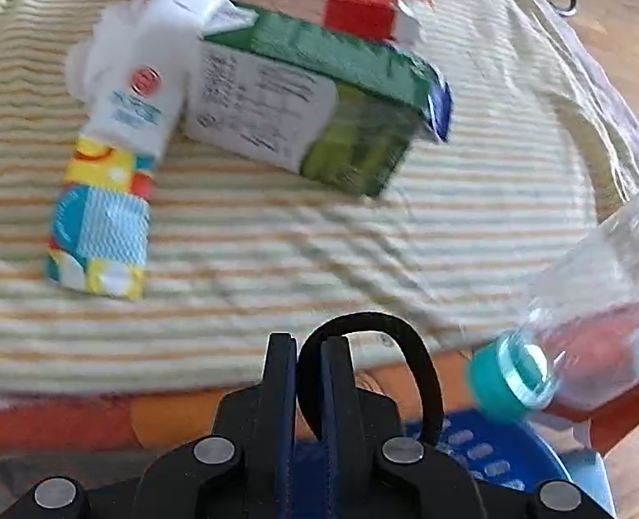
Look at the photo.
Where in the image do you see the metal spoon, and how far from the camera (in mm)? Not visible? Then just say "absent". absent
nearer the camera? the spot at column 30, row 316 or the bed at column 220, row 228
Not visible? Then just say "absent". spot at column 30, row 316
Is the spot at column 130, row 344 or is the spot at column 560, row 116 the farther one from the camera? spot at column 560, row 116
